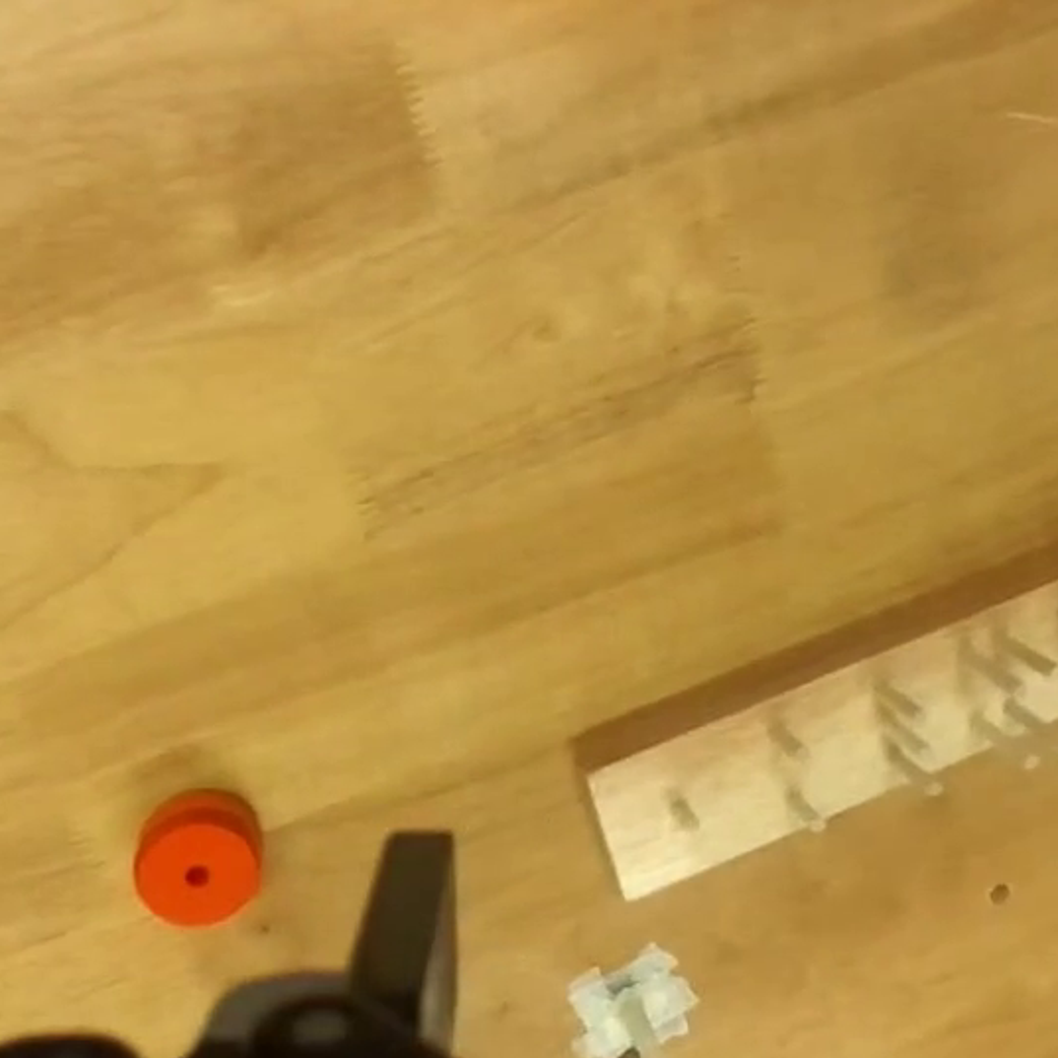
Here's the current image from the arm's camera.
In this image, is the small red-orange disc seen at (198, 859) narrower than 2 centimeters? no
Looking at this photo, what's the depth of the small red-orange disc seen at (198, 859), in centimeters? 43.1
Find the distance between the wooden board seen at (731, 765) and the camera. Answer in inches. 19.2
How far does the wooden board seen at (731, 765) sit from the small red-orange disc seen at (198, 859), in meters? 0.177
